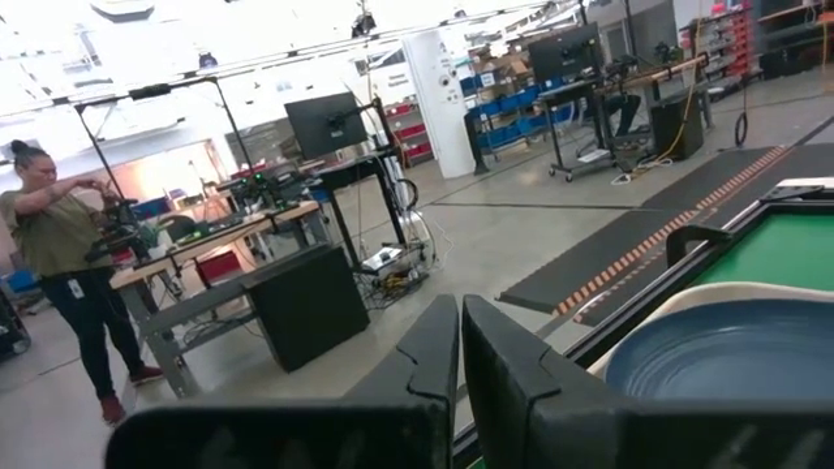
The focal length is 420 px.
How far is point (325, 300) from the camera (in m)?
2.582
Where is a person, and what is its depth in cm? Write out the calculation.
Pixel: (59, 248)
Edges: (29, 146), (146, 379)
Size in pixels = √((146 - 29)² + (379 - 146)²) = 261 px
Actual size ≈ 163.9 cm
Depth = focal length × actual size / size in pixels = 420 × 163.9 / 261 = 263.7 cm
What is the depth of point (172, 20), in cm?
419.5
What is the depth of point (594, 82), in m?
4.115
